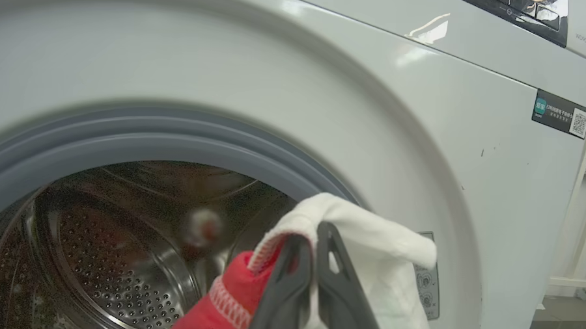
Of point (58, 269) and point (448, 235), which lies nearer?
point (448, 235)

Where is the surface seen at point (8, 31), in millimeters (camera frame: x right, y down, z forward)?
(-142, -67, 172)

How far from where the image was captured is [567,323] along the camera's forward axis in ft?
4.230

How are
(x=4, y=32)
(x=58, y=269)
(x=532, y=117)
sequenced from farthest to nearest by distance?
(x=58, y=269) → (x=532, y=117) → (x=4, y=32)

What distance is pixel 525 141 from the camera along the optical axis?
227mm

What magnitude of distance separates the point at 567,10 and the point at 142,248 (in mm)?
629

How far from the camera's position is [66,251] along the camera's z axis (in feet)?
1.768

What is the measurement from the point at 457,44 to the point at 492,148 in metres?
0.079

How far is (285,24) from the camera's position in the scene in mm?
186

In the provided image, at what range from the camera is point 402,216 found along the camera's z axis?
0.765 ft

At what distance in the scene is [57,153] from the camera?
18.6 cm

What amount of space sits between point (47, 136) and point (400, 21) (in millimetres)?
214

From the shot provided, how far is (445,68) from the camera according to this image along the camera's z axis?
20.7 cm

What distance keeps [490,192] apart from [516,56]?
0.100 metres

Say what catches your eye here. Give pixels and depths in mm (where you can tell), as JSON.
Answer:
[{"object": "steel drum", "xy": [101, 262], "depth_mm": 549}, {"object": "clothes", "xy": [362, 262]}]

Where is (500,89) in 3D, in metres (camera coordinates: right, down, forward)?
(0.148, -0.054, 0.218)

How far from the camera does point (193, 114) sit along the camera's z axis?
0.201 metres

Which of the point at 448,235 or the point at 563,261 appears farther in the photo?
the point at 563,261
